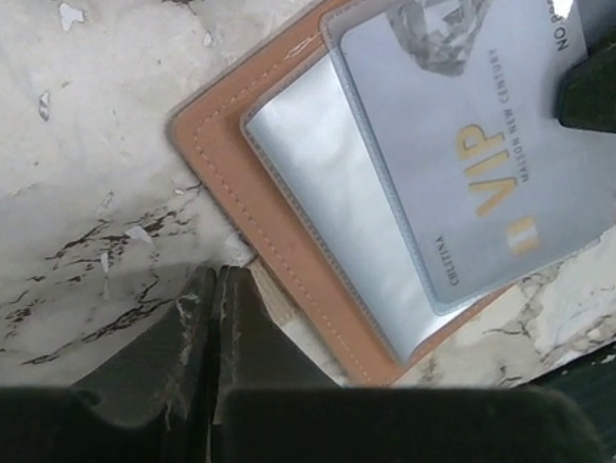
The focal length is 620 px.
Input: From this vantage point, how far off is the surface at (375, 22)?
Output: About 5.6 inches.
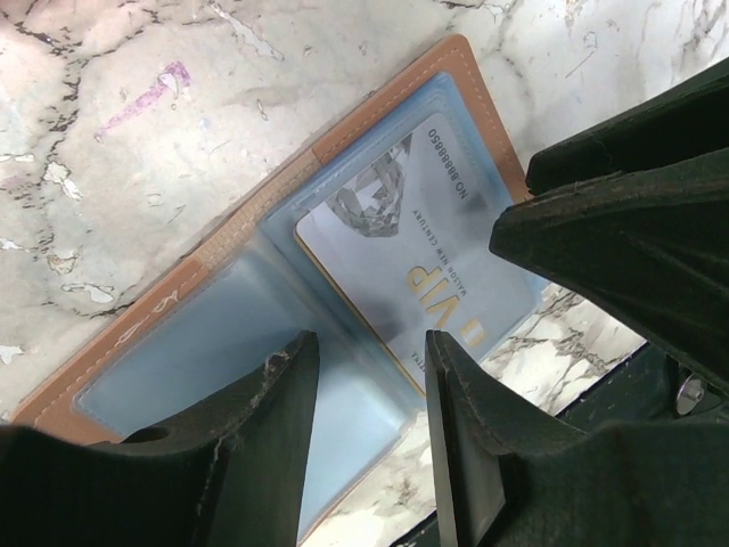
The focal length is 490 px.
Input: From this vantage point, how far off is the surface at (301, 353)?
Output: About 4.8 inches.
